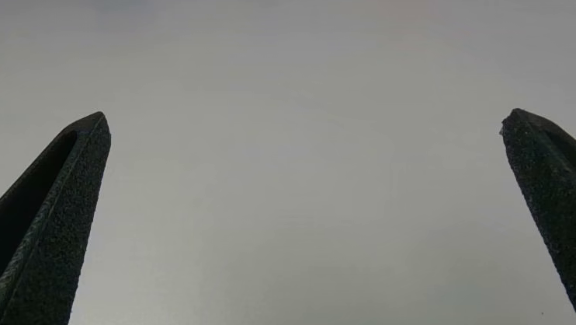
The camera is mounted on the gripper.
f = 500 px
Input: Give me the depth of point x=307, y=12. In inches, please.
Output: 17.6in.
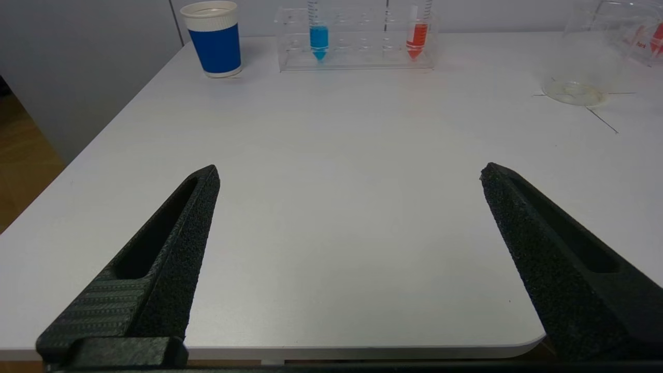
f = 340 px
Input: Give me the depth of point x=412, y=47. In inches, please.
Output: 20.1in.
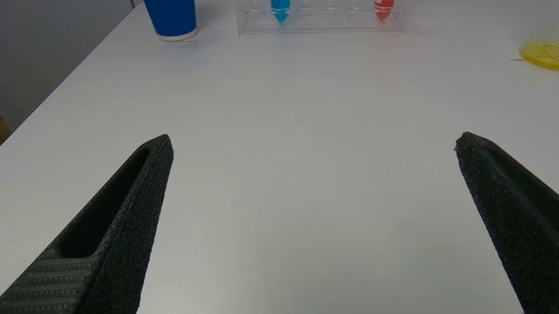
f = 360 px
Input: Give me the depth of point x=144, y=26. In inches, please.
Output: 22.1in.
